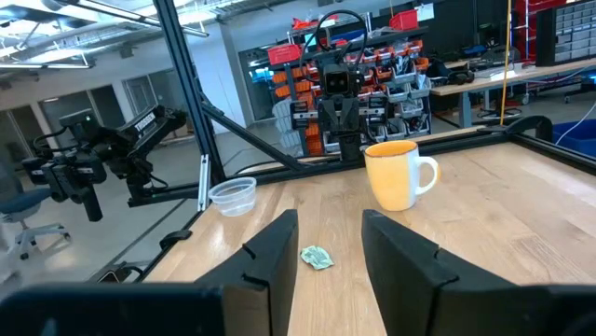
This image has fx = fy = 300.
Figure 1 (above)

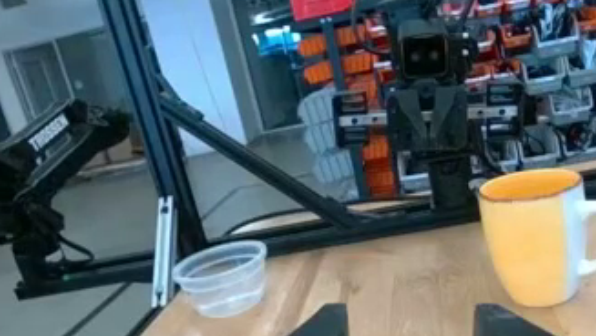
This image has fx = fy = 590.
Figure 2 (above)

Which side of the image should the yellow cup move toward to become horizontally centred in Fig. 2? left
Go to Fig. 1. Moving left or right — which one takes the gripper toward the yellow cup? right
